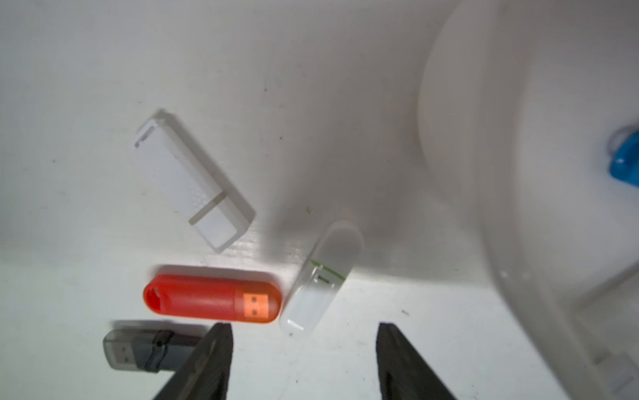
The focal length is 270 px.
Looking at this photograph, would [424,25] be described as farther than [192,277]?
No

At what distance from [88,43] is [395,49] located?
0.108 metres

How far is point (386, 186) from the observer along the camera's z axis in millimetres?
105

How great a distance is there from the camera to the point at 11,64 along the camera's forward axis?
0.087 metres

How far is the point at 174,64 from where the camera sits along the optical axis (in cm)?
8.9

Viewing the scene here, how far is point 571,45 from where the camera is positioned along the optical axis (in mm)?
90

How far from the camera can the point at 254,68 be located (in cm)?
9.0

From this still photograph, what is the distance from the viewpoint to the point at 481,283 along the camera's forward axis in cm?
11.9

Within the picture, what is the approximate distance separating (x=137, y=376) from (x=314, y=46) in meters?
0.174

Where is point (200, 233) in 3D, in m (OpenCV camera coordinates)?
(-0.049, 0.013, 0.106)

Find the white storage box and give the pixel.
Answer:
(491, 156)

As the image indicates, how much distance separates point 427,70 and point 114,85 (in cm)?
11.2

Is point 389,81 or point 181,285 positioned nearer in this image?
point 389,81

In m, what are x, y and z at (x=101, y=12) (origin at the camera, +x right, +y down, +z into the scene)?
(-0.076, -0.061, 0.083)

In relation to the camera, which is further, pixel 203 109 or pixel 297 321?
pixel 297 321

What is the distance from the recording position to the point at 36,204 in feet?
0.344

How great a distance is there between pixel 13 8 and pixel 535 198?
199mm

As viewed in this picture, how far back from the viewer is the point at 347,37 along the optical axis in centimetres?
8.8
